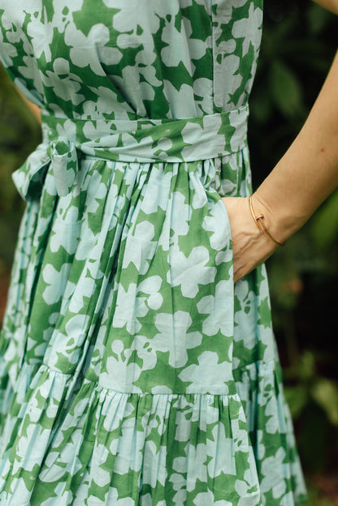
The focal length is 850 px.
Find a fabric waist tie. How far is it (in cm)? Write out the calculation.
Position in the image: (126, 144)
Opposite edges: (14, 172), (246, 126)
Apparent span = sqrt((246 - 14)**2 + (172 - 126)**2) = 237 px
Physical span ~ 27.6 cm
Distance from the camera = focal length * physical span / apparent span = 850 * 27.6 / 237 = 99.0 cm
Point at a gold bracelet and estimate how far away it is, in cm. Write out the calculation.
Position in the image: (262, 223)
Opposite edges: (249, 197), (279, 245)
Apparent span = sqrt((279 - 249)**2 + (245 - 197)**2) = 57 px
Physical span ~ 6.5 cm
Distance from the camera = focal length * physical span / apparent span = 850 * 6.5 / 57 = 96.9 cm
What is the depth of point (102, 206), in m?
1.00
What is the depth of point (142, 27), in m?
0.91
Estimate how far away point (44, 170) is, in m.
1.08
